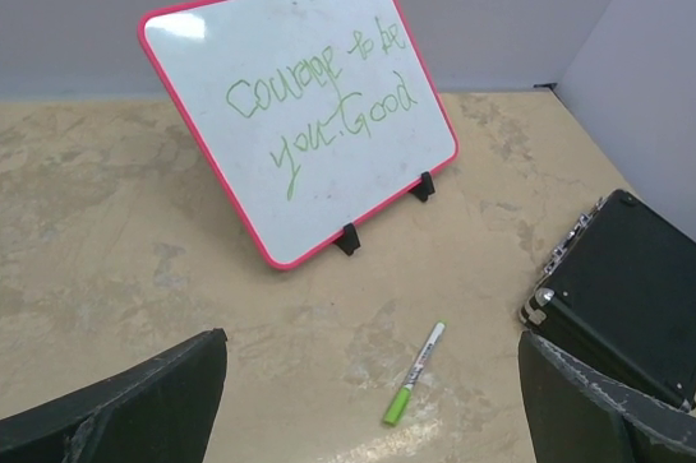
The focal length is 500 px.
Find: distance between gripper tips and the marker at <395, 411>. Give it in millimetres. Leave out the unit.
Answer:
363
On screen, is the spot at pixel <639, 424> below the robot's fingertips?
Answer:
yes
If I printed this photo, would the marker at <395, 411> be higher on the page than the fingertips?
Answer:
no
